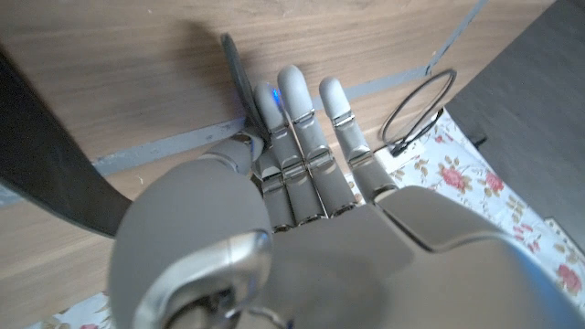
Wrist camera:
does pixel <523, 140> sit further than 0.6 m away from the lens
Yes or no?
yes
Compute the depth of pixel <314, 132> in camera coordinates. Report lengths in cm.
11.9
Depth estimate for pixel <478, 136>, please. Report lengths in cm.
135.6
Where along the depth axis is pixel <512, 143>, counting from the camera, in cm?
122.3
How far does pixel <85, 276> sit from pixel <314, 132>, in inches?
12.8
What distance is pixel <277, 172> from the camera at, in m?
0.121
